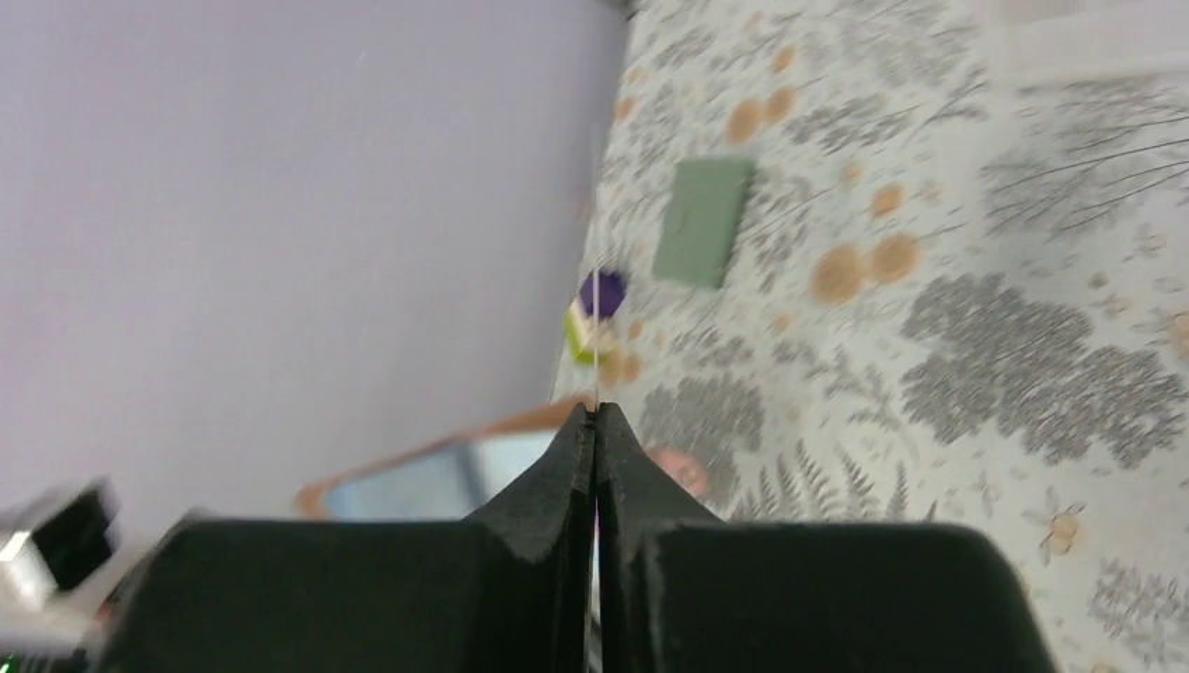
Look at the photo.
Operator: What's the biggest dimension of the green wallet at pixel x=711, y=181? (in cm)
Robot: 10.6 cm.
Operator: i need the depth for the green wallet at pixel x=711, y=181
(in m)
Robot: 0.497 m.
